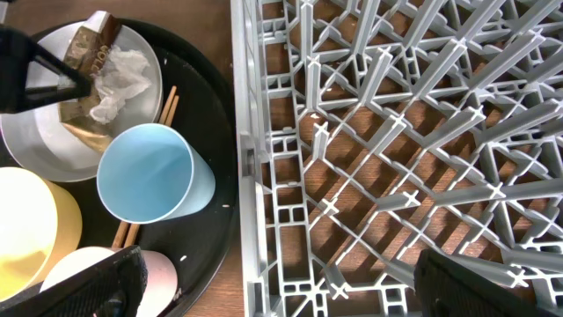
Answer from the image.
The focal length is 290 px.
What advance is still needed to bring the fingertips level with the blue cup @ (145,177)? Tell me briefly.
Roughly 6.3 inches ahead of the tips.
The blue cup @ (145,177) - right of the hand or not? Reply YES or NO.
NO
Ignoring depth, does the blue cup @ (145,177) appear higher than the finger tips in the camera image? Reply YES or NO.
YES.
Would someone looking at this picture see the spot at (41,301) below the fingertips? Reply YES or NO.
YES.
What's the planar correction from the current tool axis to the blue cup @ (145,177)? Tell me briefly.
Move the gripper 4.9 inches left and 2.2 inches down.
